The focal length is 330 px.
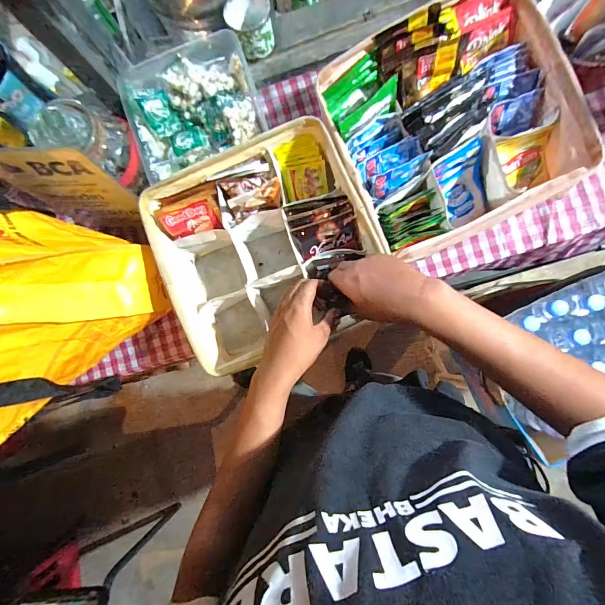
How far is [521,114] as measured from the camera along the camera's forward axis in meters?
0.44

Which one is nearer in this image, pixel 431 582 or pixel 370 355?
pixel 431 582

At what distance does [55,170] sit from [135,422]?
1268 mm

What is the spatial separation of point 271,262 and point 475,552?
0.44 m

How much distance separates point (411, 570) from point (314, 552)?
57mm

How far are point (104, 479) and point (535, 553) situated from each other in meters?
1.57

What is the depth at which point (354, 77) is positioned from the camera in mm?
444

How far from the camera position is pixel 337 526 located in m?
0.22

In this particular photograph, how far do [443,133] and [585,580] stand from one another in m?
0.43

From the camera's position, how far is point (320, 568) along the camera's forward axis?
0.19 m

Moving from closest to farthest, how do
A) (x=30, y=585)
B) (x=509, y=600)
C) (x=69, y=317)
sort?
(x=509, y=600) → (x=69, y=317) → (x=30, y=585)

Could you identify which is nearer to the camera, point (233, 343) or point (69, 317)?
point (69, 317)

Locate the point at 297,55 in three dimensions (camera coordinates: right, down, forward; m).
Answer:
(-0.008, -0.399, 0.531)

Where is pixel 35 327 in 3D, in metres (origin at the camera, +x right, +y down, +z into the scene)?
(-0.290, 0.027, 0.358)

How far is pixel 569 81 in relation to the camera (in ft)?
1.27

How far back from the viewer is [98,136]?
45.7 centimetres

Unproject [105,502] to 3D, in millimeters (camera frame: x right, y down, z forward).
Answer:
(-779, 794, 1305)

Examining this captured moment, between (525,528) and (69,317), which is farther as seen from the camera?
(69,317)

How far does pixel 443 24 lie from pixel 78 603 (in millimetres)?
1528

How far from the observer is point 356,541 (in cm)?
21.0

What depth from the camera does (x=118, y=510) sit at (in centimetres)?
133.4

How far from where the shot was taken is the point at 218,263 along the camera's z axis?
56.1 centimetres

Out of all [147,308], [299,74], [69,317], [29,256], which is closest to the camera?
[29,256]
